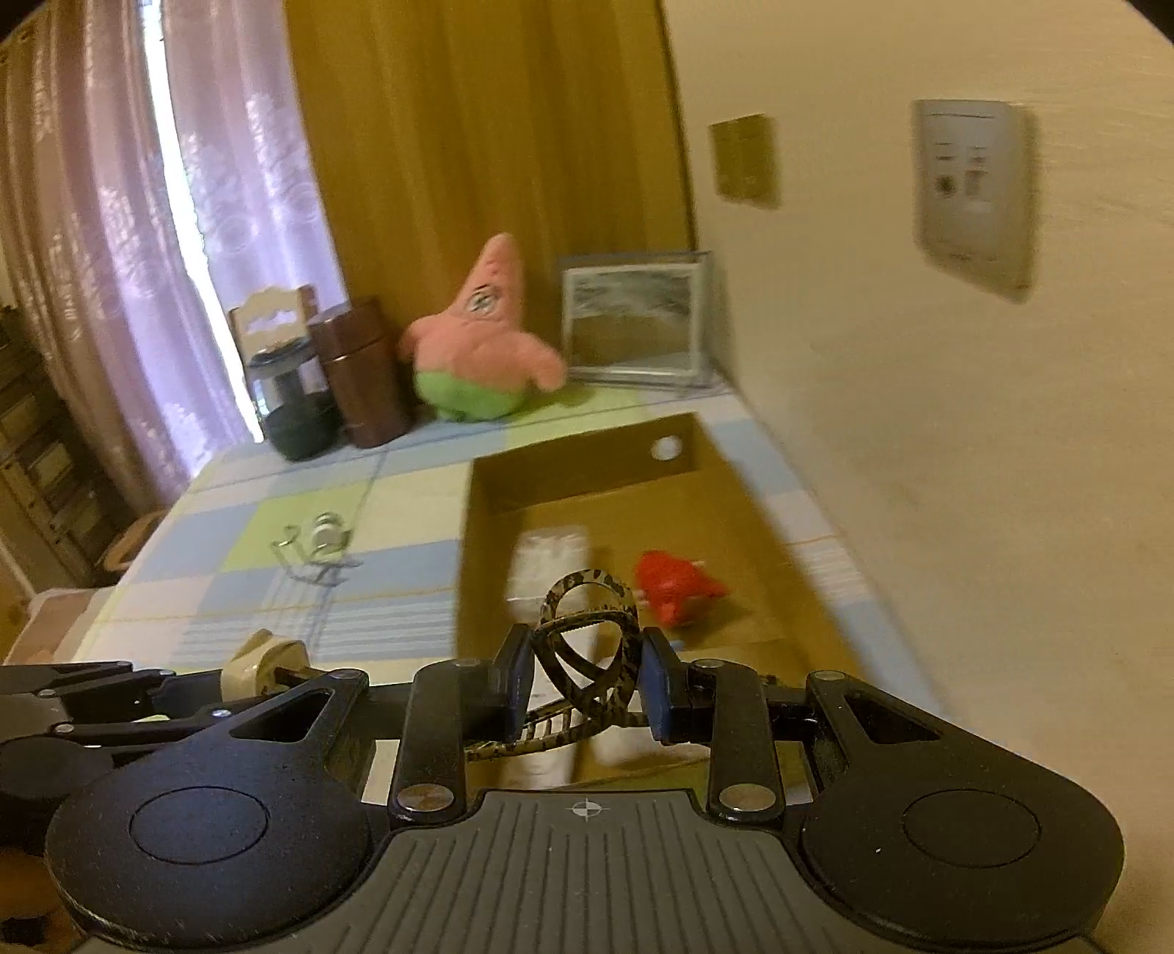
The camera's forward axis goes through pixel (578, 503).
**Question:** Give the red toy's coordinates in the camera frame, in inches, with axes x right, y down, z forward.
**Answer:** [2.4, 2.2, 14.0]

